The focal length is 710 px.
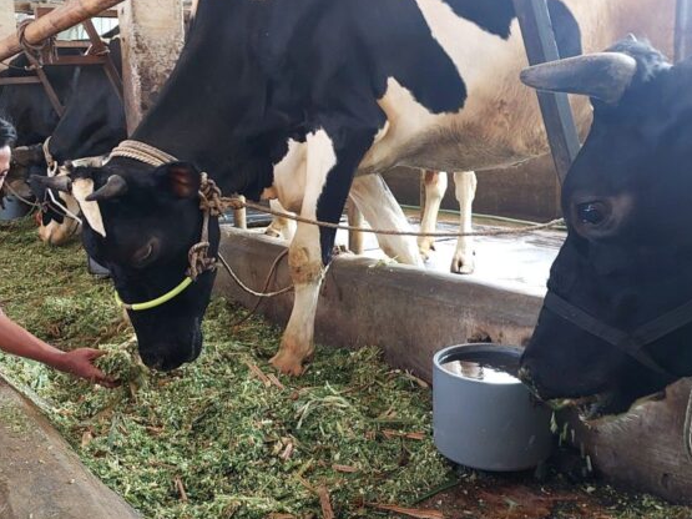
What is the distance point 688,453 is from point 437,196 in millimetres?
3847

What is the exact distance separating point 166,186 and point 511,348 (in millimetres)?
1432

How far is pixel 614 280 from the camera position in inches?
62.0

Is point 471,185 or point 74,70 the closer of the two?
point 471,185

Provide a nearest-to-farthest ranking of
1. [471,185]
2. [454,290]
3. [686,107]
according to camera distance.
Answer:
[686,107] → [454,290] → [471,185]

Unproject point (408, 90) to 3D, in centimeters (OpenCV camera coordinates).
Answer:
(28, -77, 325)

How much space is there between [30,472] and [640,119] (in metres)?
1.67

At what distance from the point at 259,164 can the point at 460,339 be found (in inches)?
49.2

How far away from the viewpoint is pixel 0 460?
1.84m

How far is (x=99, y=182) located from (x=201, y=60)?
777mm

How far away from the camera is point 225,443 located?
8.22ft

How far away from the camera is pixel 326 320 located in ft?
11.7

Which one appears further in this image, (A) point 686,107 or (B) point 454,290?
(B) point 454,290

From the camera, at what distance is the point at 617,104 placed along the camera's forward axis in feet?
4.99

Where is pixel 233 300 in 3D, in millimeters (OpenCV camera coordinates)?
(-687, 248, 4292)

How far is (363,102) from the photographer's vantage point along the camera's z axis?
126 inches

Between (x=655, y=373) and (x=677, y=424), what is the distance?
597 millimetres

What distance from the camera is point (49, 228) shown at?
6.49 m

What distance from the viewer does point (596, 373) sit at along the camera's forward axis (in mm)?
1677

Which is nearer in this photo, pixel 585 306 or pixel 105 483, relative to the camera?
pixel 585 306

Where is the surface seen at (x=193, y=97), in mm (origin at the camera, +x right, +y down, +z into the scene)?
(-671, -712, 3083)

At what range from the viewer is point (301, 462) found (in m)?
2.41

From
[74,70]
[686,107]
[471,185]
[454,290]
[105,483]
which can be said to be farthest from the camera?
[74,70]
